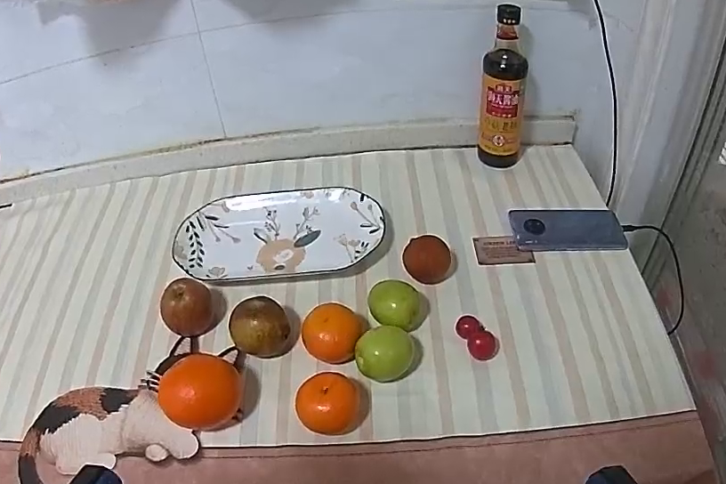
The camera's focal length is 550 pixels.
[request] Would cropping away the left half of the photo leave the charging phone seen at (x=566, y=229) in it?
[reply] yes
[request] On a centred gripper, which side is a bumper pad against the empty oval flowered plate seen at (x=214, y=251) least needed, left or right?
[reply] right
